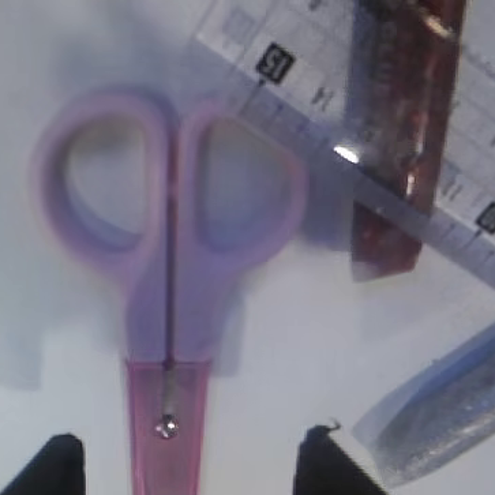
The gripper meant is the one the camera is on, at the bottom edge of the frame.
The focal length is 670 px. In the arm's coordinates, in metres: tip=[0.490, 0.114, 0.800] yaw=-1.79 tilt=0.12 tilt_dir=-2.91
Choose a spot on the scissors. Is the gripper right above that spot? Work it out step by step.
Scissors: at (167, 341)
Where the gripper would land: (184, 388)
Error right in the image: about -0.004 m
Error up in the image: about 0.011 m
Image right, in the arm's axes = (cos(yaw), sin(yaw)) = (cos(-1.79), sin(-1.79)) = (-0.217, -0.976)
Image up, in the arm's axes = (-sin(yaw), cos(yaw)) = (0.976, -0.217)
Move = error right * image right + error up * image up = -0.004 * (-0.217, -0.976) + 0.011 * (0.976, -0.217) = (0.012, 0.002) m
Target = tip + move = (0.490, 0.114) + (0.012, 0.002) = (0.502, 0.116) m
Distance to move = sqrt(0.012^2 + 0.002^2) = 0.012 m
Lined up (within 0.02 m)? 0.012 < 0.02, so yes
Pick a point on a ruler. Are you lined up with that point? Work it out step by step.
Ruler: at (396, 152)
Where the gripper would land: (184, 388)
Error right in the image: about 0.036 m
Error up in the image: about 0.053 m
Image right, in the arm's axes = (cos(yaw), sin(yaw)) = (cos(-1.79), sin(-1.79)) = (-0.217, -0.976)
Image up, in the arm's axes = (-sin(yaw), cos(yaw)) = (0.976, -0.217)
Move = error right * image right + error up * image up = 0.036 * (-0.217, -0.976) + 0.053 * (0.976, -0.217) = (0.044, -0.047) m
Target = tip + move = (0.490, 0.114) + (0.044, -0.047) = (0.534, 0.067) m
Distance to move = sqrt(0.044^2 + (-0.047)^2) = 0.064 m
Lined up (within 0.02 m)? 0.064 >= 0.02, so no
